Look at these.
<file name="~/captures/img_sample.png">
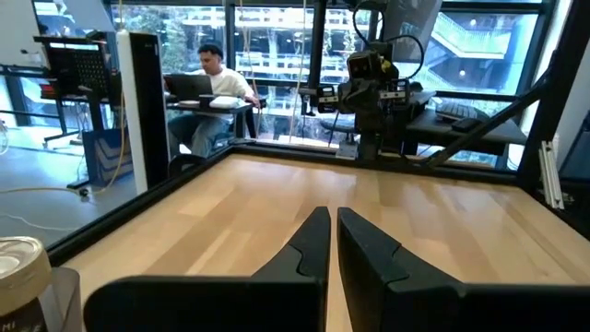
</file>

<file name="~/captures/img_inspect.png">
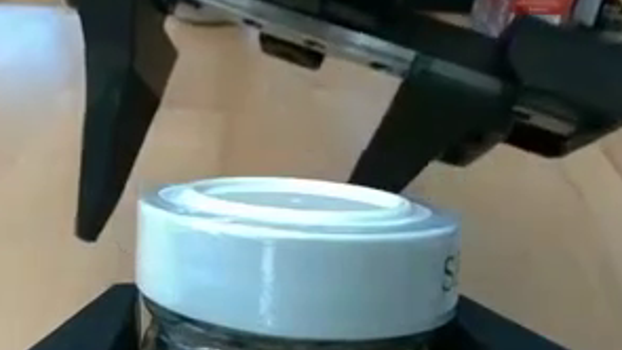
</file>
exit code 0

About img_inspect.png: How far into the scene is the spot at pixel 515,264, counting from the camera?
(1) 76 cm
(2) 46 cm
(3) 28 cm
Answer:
3
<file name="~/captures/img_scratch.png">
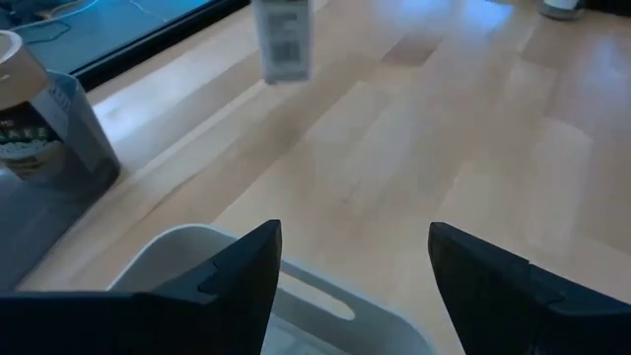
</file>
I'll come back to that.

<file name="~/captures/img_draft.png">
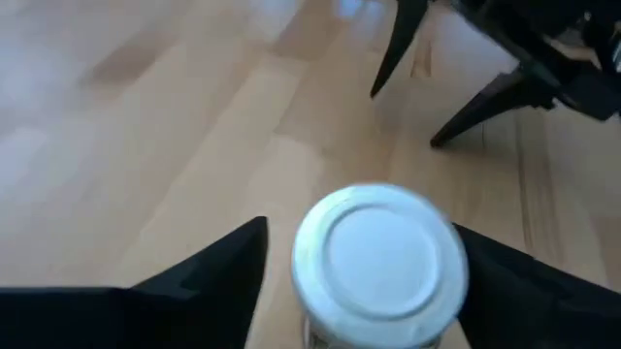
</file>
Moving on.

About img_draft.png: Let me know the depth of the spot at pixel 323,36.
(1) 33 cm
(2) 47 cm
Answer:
1
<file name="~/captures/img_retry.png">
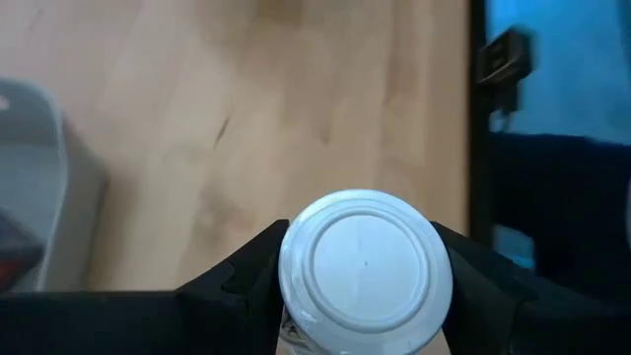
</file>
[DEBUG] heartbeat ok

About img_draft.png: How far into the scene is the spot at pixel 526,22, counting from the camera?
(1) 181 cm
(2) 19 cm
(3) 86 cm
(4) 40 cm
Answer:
2
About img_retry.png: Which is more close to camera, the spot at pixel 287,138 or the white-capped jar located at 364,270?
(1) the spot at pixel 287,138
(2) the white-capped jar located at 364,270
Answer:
2
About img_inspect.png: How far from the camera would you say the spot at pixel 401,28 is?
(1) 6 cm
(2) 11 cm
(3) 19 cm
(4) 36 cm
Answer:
3
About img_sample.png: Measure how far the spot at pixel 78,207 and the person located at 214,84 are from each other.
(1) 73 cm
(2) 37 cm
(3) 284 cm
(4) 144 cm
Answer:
4
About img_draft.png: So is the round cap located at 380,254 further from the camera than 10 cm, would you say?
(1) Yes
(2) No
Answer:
2
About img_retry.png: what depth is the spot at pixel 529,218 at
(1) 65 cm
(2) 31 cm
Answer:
2
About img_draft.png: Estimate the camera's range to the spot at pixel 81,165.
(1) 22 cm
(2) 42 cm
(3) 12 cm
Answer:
1
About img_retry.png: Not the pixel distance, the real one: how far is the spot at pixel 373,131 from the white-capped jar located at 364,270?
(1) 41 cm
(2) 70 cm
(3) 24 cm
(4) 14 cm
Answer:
3
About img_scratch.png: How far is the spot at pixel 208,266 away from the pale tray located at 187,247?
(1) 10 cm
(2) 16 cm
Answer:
1
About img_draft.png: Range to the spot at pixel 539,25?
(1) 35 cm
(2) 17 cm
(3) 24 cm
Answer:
2
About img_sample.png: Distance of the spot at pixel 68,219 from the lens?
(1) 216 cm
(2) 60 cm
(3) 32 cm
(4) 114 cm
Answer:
1
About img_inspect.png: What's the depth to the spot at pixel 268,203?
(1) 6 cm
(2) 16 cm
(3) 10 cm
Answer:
3
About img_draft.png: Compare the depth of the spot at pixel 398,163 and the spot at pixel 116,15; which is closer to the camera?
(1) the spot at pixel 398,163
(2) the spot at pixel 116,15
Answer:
1
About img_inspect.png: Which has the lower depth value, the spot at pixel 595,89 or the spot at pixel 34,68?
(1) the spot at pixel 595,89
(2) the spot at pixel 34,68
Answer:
1
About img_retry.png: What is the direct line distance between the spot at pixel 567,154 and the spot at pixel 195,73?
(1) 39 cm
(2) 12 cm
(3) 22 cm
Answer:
1
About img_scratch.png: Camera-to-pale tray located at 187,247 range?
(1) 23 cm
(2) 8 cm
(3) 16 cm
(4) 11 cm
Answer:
3
